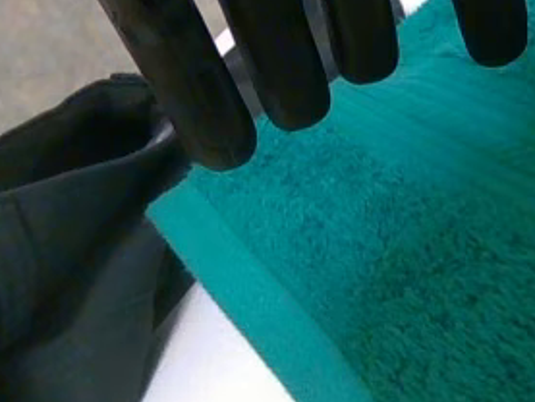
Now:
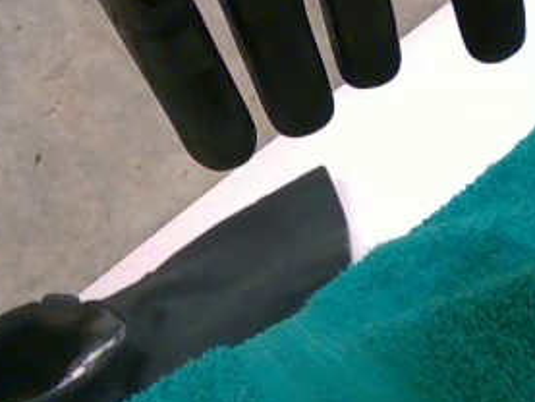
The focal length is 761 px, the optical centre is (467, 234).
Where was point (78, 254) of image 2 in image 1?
hidden
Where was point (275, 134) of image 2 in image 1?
out of view
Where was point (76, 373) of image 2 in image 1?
[154, 145]
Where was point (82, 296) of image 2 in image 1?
hidden
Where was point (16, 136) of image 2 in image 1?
out of view
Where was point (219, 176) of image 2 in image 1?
out of view
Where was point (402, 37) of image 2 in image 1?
out of view
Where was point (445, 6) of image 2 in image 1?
out of view
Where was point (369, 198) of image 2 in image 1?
out of view
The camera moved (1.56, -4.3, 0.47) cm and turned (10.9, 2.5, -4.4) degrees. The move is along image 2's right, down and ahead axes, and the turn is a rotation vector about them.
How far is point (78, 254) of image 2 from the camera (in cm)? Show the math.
Same point in image 1: hidden, so can't triangulate
Depth: about 60.3 cm
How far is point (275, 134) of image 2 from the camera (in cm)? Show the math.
Same point in image 1: out of view, so can't triangulate
Depth: about 66.5 cm
